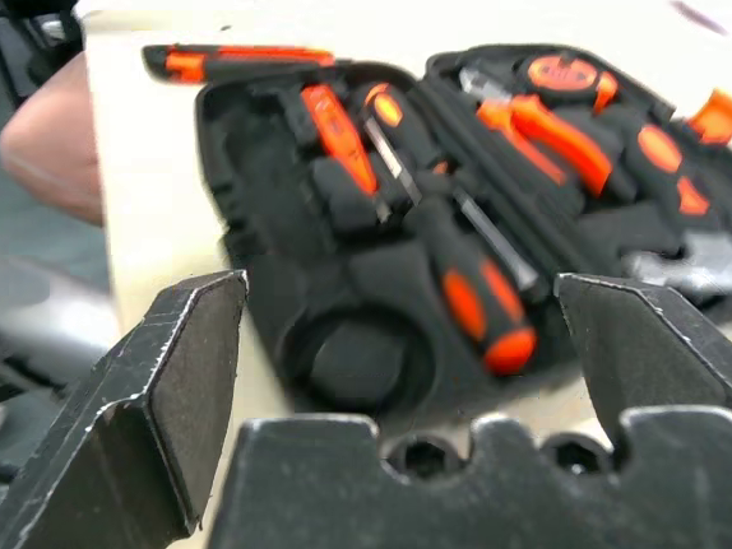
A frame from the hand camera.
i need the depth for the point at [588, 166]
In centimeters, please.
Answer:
27.2
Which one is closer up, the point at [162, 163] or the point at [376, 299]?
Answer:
point at [376, 299]
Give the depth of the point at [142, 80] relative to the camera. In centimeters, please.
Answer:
35.8
